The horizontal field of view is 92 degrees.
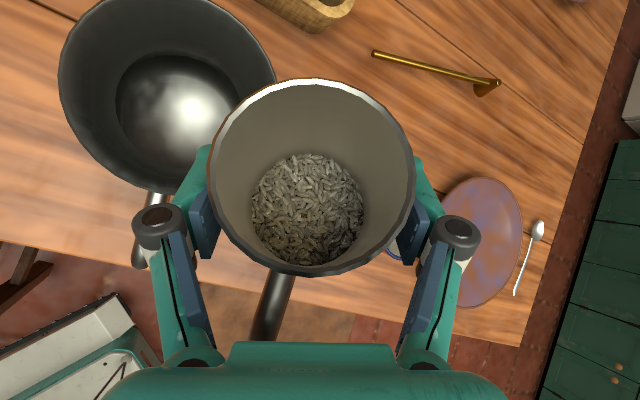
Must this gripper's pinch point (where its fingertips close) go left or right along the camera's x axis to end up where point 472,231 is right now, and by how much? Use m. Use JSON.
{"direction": "right", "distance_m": 0.053}

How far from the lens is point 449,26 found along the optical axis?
0.464 metres

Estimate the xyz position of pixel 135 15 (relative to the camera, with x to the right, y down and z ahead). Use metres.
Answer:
(-0.106, -0.106, 0.178)

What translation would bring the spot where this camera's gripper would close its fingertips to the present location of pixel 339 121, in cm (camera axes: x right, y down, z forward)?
(1.2, -2.7, -0.1)

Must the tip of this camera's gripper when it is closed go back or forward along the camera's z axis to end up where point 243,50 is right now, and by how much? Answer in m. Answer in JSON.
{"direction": "forward", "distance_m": 0.067}

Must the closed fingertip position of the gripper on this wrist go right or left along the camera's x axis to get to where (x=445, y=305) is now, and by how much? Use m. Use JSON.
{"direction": "right", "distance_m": 0.039}

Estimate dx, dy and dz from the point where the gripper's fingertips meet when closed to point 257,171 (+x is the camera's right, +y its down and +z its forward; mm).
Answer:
(-28, -7, 24)

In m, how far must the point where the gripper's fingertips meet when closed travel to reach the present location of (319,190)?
0.035

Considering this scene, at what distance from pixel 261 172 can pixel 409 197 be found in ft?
0.287

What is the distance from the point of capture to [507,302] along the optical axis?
58.5cm

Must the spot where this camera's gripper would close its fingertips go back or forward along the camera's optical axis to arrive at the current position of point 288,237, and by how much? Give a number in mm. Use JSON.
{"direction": "forward", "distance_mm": 28}

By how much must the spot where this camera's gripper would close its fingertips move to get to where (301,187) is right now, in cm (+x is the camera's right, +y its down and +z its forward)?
(-0.6, 0.1, 3.2)

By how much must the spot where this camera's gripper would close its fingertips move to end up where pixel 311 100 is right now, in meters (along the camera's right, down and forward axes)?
(0.001, -0.032, -0.012)

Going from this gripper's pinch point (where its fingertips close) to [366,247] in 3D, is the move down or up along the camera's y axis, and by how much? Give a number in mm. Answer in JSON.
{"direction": "down", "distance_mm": 25}

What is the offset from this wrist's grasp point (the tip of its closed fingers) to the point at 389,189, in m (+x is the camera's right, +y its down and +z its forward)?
(0.033, 0.003, -0.008)

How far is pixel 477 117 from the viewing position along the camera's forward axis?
505 mm

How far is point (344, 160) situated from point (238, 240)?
86 mm

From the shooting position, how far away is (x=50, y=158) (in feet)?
0.956

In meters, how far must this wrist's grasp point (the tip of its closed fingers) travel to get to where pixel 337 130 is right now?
0.028

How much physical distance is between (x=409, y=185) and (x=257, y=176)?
0.086 meters
